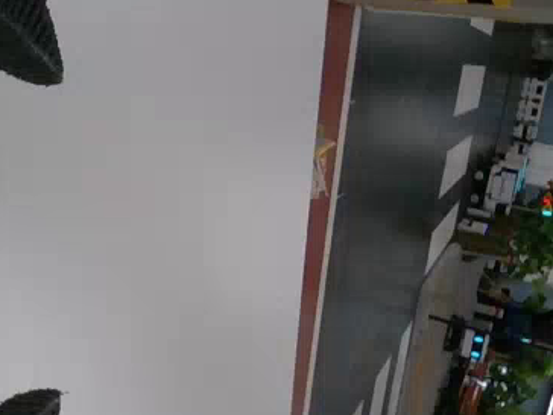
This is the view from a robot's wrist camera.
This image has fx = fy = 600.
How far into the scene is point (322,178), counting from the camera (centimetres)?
Approximately 218.7 centimetres.
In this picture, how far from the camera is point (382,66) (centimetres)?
About 373.7 centimetres from the camera.
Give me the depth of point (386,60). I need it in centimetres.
Its depth is about 380.8 centimetres.
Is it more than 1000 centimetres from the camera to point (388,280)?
nope
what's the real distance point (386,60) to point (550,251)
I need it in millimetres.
~6254 millimetres
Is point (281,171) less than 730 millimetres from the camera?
yep
